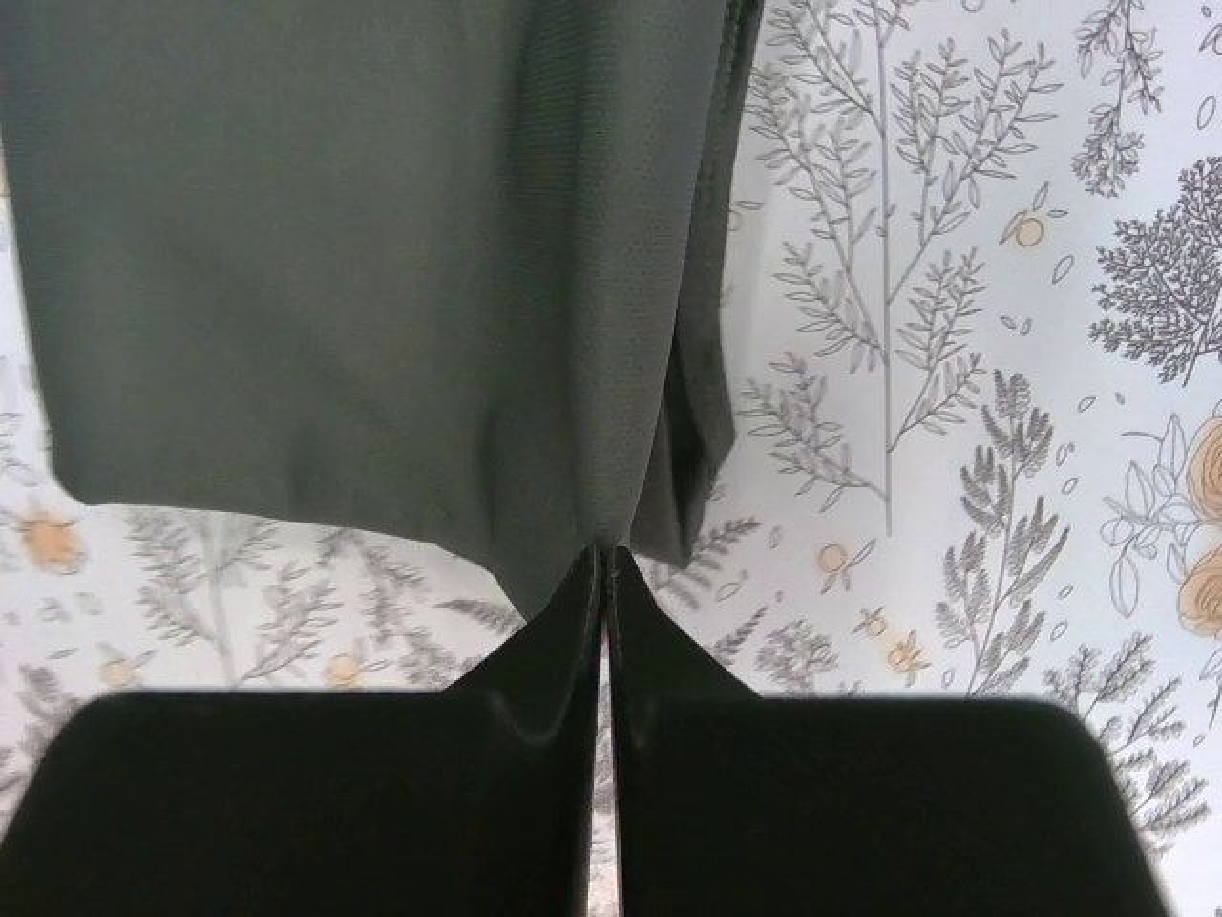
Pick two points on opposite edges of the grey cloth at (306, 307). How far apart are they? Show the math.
Physical size ≈ 19.2 cm
Opposite edges: (27, 307), (715, 307)
Apparent size = 715 − 27 = 688 px
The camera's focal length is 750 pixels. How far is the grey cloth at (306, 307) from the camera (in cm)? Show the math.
Depth = focal length × physical size / apparent size = 750 × 19.2 / 688 = 20.9 cm
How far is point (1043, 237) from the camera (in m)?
0.206
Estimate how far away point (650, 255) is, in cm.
13.5
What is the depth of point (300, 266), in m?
0.204
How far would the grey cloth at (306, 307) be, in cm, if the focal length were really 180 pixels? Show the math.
Depth = focal length × physical size / apparent size = 180 × 19.2 / 688 = 5.0 cm
